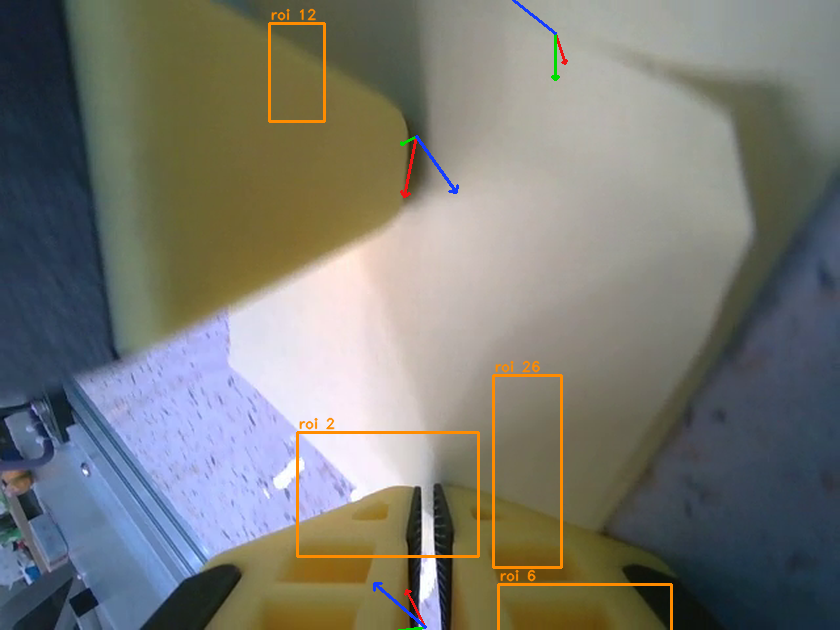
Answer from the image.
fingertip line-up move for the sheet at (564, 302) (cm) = 2 to the right, 5 up
